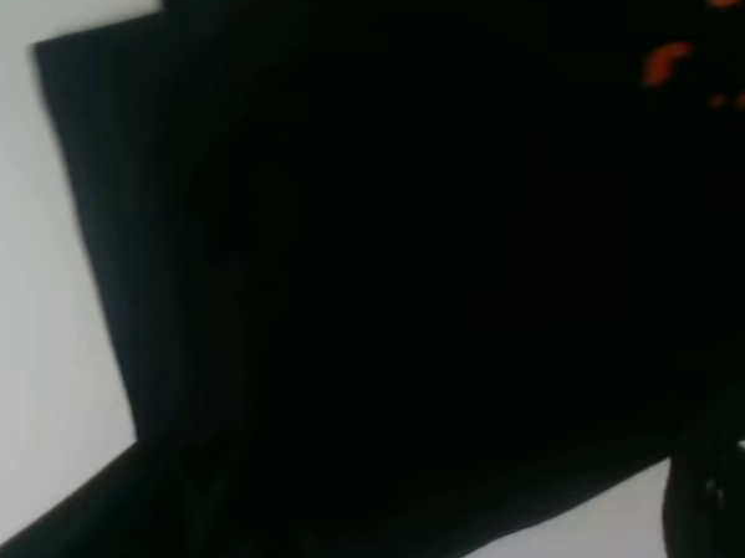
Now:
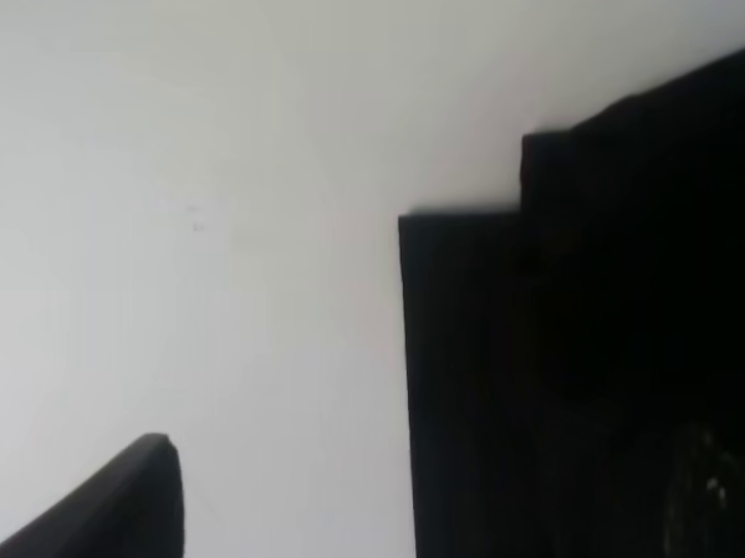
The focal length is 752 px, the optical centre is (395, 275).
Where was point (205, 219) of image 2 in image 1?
out of view
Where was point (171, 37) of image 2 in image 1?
out of view
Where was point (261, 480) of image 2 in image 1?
[38, 372]
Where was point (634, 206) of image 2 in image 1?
[358, 3]
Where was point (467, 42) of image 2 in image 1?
out of view
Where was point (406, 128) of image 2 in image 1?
out of view
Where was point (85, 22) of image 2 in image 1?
out of view
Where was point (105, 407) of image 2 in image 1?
out of view
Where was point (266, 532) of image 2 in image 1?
[57, 429]
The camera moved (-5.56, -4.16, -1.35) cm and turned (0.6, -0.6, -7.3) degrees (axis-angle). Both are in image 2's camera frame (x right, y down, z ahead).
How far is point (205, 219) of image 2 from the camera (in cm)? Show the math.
In image 1: out of view, so can't triangulate
Depth ≈ 18.9 cm
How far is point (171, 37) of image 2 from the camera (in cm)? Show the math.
In image 1: out of view, so can't triangulate
Depth ≈ 17.6 cm
